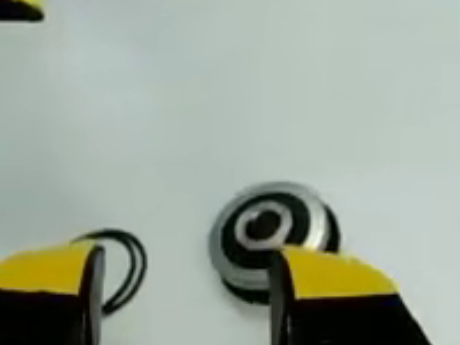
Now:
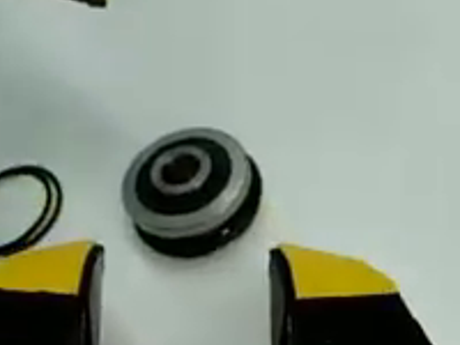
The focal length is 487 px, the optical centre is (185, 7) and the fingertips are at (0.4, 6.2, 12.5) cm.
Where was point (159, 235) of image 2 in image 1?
[246, 288]
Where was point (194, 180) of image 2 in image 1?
[277, 234]
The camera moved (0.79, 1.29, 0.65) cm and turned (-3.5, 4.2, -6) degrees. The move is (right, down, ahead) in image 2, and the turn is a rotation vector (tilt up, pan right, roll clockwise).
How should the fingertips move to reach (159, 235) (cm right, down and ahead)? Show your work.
Match in image 1: (246, 288)
Lens distortion: too large to triangulate
Depth by eye ≈ 13.7 cm
Right of the camera ≈ -0.8 cm
Down from the camera ≈ 6.9 cm
From the fingertips = (right, down, depth) − fingertips = (-0.8, 6.9, 13.7) − (0.4, 6.2, 12.5) = (-1.2, 0.7, 1.2) cm
Is that point where the fingertips would close? maybe
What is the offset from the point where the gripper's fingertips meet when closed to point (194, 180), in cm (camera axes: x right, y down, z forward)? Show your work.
Match in image 1: (277, 234)
Lens distortion: too large to triangulate
Depth by eye ≈ 14.0 cm
Right of the camera ≈ 0.3 cm
Down from the camera ≈ 5.2 cm
From the fingertips = (right, down, depth) − fingertips = (0.3, 5.2, 14.0) − (0.4, 6.2, 12.5) = (-0.1, -1.0, 1.5) cm
Is that point where the fingertips would close? maybe
